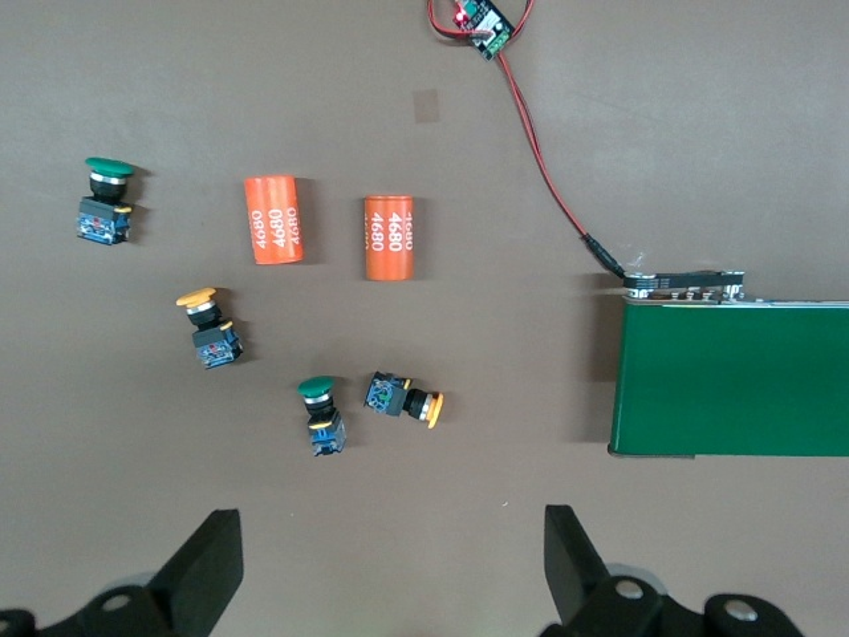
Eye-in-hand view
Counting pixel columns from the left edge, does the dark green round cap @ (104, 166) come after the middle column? no
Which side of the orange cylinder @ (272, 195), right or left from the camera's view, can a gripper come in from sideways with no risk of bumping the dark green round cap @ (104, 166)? right
